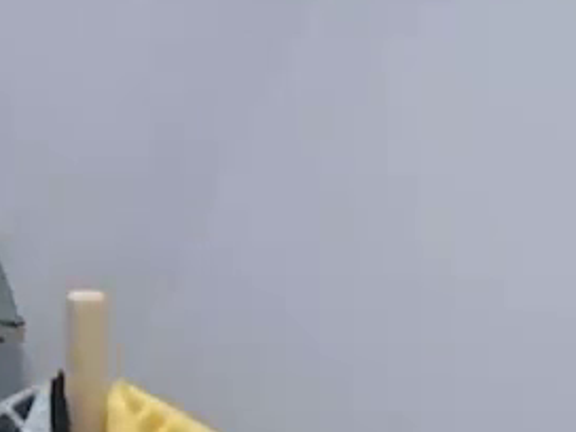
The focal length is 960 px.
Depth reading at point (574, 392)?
0.928 meters
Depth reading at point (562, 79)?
1.059 meters
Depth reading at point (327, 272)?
1.247 meters
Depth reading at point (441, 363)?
1.058 meters
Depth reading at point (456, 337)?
1.054 meters
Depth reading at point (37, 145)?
1.622 meters
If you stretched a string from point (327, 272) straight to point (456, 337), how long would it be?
0.237 meters
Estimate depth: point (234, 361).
1.336 meters
